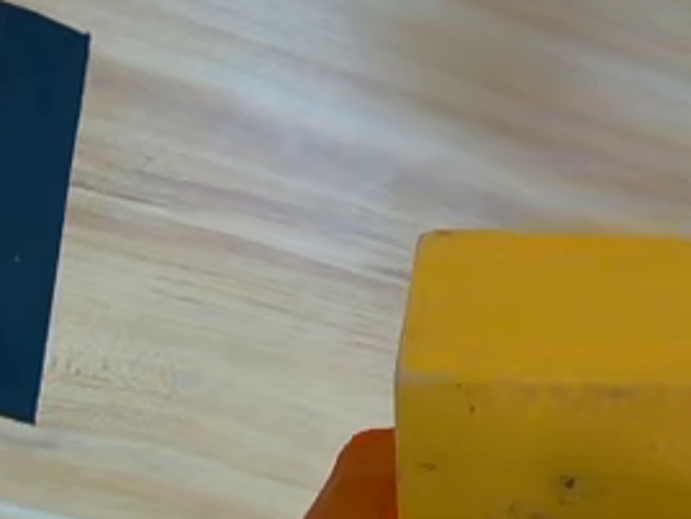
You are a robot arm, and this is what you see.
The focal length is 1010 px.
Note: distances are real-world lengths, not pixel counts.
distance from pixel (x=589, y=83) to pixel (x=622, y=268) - 0.118 meters
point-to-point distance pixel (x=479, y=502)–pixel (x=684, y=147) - 0.150 meters
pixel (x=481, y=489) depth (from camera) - 0.110 meters
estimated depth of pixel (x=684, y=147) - 0.235 meters
